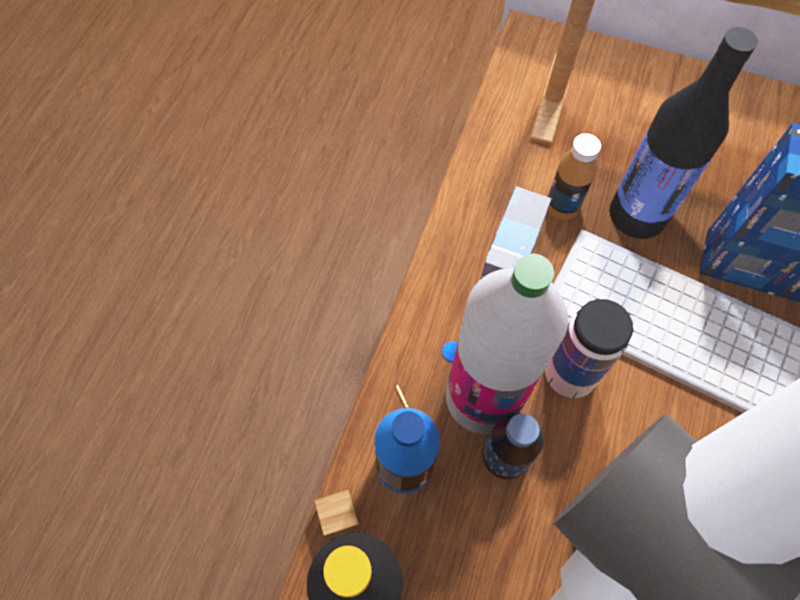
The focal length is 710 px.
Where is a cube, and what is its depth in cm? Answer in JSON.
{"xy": [336, 514], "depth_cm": 72.9}
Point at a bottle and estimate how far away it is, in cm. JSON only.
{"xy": [406, 450], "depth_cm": 66.1}
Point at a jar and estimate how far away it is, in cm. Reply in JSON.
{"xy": [589, 347], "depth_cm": 69.7}
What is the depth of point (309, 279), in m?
1.752
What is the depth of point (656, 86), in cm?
102.5
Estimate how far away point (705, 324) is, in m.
0.851
